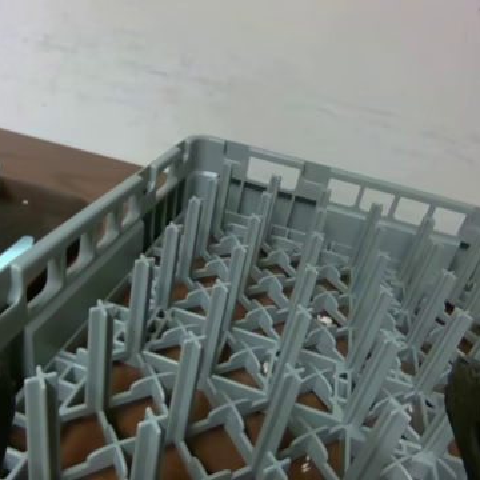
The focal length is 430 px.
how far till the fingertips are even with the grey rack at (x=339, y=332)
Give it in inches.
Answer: 9.2 inches
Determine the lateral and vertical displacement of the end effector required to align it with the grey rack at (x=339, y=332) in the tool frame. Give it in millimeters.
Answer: 95 millimeters to the right, 157 millimeters down
